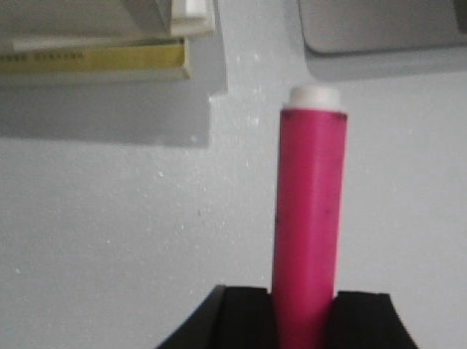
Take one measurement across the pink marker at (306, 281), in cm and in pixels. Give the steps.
True span ≈ 1.3 cm
Endpoints: (273, 280), (333, 283)
Span in pixels = sqrt((333 - 273)^2 + (283 - 280)^2) = 60 px
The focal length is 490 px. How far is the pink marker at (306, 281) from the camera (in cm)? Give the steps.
Depth = focal length * true span / span in pixels = 490 * 1.3 / 60 = 10.6 cm
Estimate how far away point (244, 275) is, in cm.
24.5
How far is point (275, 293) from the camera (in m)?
0.11
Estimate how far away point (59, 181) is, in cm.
24.7
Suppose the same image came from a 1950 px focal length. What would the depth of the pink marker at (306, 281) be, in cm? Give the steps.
Depth = focal length * true span / span in pixels = 1950 * 1.3 / 60 = 42.2 cm
